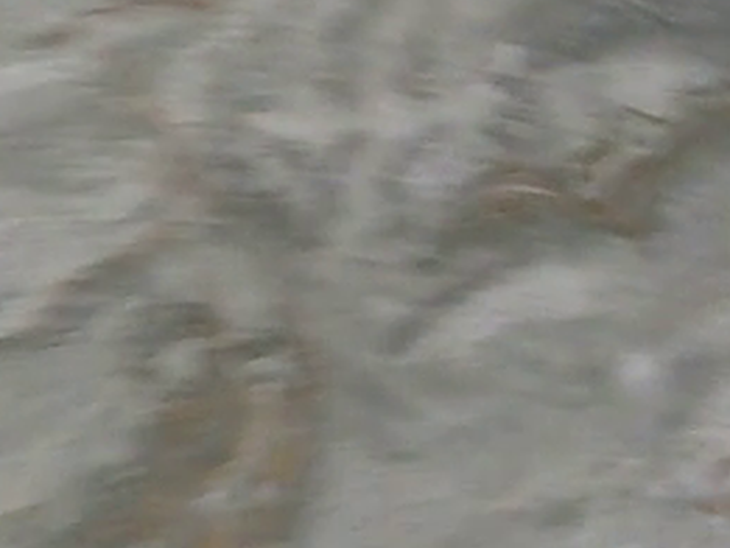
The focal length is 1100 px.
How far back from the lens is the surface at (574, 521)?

21.0 cm

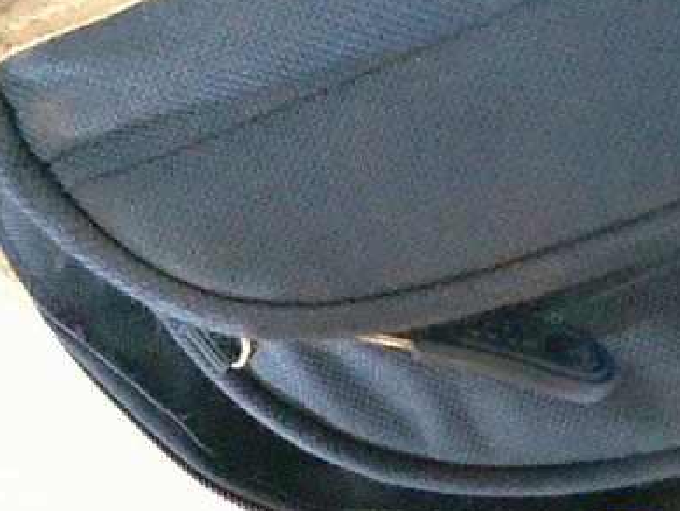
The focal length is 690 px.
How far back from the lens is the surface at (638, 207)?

8.0 cm

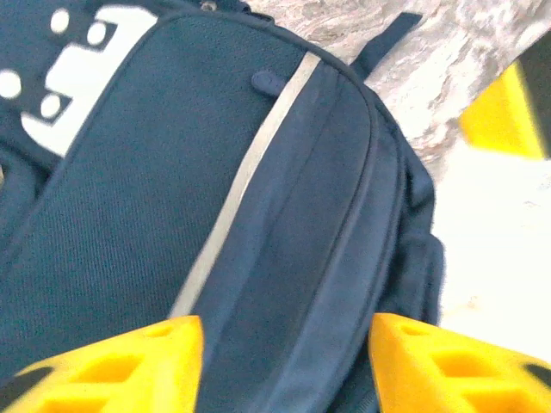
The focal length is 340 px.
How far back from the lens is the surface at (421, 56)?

35.8 cm

